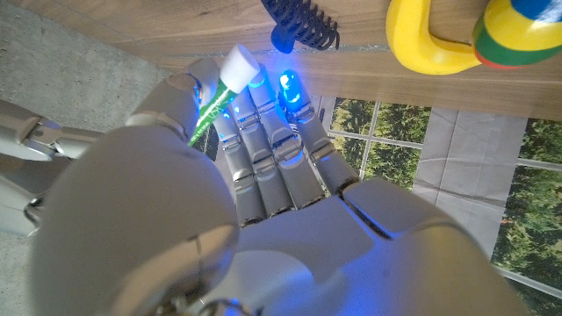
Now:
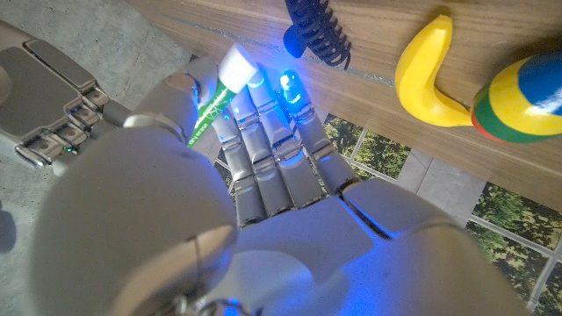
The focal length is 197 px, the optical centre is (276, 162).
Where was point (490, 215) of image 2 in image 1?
[541, 153]
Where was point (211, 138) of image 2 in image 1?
hidden
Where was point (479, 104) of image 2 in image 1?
[479, 37]
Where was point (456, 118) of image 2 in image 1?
[464, 60]
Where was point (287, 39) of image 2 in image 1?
[275, 40]
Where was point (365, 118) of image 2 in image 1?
[375, 91]
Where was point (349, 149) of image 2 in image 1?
[366, 126]
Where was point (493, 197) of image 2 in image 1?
[540, 133]
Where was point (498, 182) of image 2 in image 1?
[542, 115]
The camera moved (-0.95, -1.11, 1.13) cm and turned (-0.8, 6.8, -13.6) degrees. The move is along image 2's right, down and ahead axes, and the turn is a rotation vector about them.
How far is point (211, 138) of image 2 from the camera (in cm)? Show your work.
In image 1: hidden, so can't triangulate
Depth by eye ≈ 79.2 cm
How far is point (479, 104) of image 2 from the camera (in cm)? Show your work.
In image 1: (479, 37)
Lens distortion: small, but non-square pixels can throw off triangulation
Depth by eye ≈ 16.2 cm
